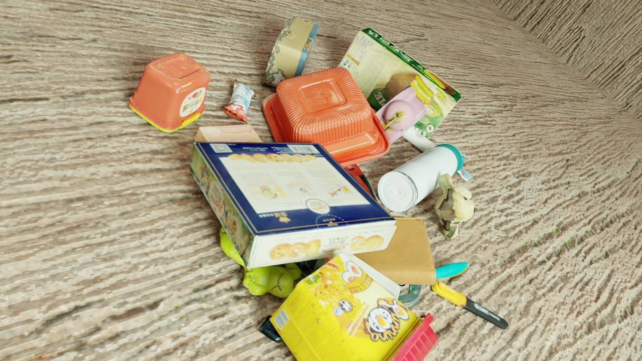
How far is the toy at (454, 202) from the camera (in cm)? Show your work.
Edges: (439, 177), (458, 230)
Real span ≈ 9.1 cm
Span in pixels = √((458 - 439)² + (230 - 177)²) = 56 px
Focal length ≈ 460 px
Depth = focal length × real span / span in pixels = 460 × 9.1 / 56 = 74.8 cm
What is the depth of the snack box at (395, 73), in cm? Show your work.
Edges: (347, 49), (443, 120)
Real span ≈ 24.3 cm
Span in pixels = √((443 - 347)² + (120 - 49)²) = 119 px
Depth = focal length × real span / span in pixels = 460 × 24.3 / 119 = 93.9 cm
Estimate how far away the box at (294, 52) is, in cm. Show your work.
Edges: (300, 19), (274, 87)
Real span ≈ 13.6 cm
Span in pixels = √((300 - 274)² + (87 - 19)²) = 73 px
Depth = focal length × real span / span in pixels = 460 × 13.6 / 73 = 85.7 cm
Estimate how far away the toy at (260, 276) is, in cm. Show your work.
Edges: (219, 236), (300, 276)
Real span ≈ 10.2 cm
Span in pixels = √((300 - 219)² + (276 - 236)²) = 90 px
Depth = focal length × real span / span in pixels = 460 × 10.2 / 90 = 52.1 cm
